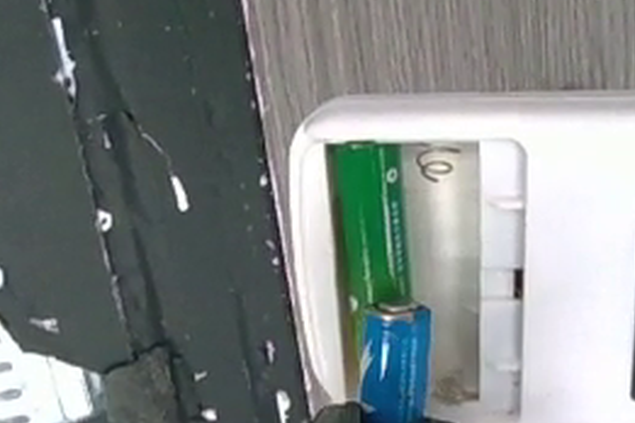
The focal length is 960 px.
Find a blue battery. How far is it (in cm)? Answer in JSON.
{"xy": [392, 358], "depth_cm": 14.0}
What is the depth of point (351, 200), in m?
0.14
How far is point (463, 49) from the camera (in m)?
0.33
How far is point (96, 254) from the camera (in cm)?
33.0
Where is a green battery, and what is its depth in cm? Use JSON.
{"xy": [371, 207], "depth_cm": 13.8}
